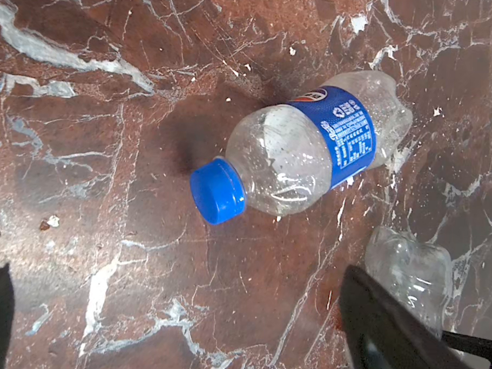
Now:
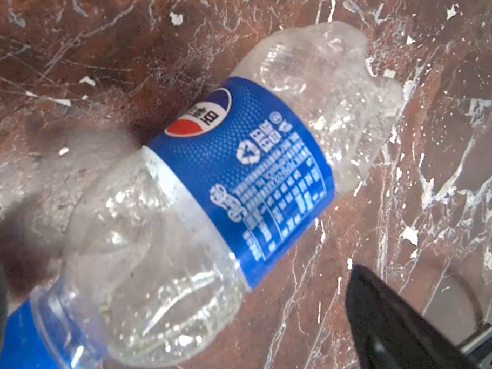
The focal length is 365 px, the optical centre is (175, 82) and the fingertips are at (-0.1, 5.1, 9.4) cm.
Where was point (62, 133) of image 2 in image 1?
[230, 90]
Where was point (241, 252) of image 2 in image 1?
[332, 156]
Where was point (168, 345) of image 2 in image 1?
[292, 191]
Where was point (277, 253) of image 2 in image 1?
[346, 168]
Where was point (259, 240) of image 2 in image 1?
[341, 154]
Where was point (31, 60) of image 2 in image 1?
[229, 45]
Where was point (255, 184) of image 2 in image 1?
[342, 126]
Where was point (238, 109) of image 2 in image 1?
[332, 95]
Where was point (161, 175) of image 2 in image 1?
[295, 111]
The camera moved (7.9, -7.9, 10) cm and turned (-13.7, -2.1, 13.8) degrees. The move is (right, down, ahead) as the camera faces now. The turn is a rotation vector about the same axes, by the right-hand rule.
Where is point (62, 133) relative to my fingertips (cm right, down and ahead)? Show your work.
Same point in image 1: (230, 90)
Lens distortion: small
Corrected for the turn = (230, 90) rotated by (13.7, 2.1, -13.8) degrees = (235, -14)
Parallax in x = 235 - 62 = 173 px
Pixels from centre = 235 - 175 = 60 px
Depth = (focal length · move right - pixels from centre · move ahead) / parallax = (365 · 7.9 - 60 · 10) / 173 = (2883.5 - 600) / 173 = 2283.5 / 173 = 13.2 cm
Right of the camera = (x - centre x) · depth / focal length = (62 - 175) · 13.2 / 365 = -4.1 cm
Down from the camera = (y - centre y) · depth / focal length = (133 - 82) · 13.2 / 365 = 1.8 cm
From the fingertips = (right, down, depth) - fingertips = (-4.1, 1.8, 13.2) - (-0.1, 5.1, 9.4) = (-4.0, -3.3, 3.8) cm
Between the fingers? no
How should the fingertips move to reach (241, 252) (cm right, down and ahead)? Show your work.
Same point in image 1: (332, 156)
Lens distortion: small
Corrected for the turn = (332, 156) rotated by (13.7, 2.1, -13.8) degrees = (350, 28)
Parallax in y = 28 - 252 = -224 px
Pixels from centre = 28 - 82 = -54 px
Depth = (focal length · move down - pixels from centre · move ahead) / parallax = (365 · (-7.9) - (-54) · 10) / (-224) = (-2883.5 - (-540)) / (-224) = -2343.5 / (-224) = 10.5 cm
Right of the camera ≈ 1.9 cm
Down from the camera ≈ 4.5 cm
From the fingertips = (right, down, depth) - fingertips = (1.9, 4.5, 10.5) - (-0.1, 5.1, 9.4) = (2.0, -0.6, 1.1) cm
Between the fingers? maybe
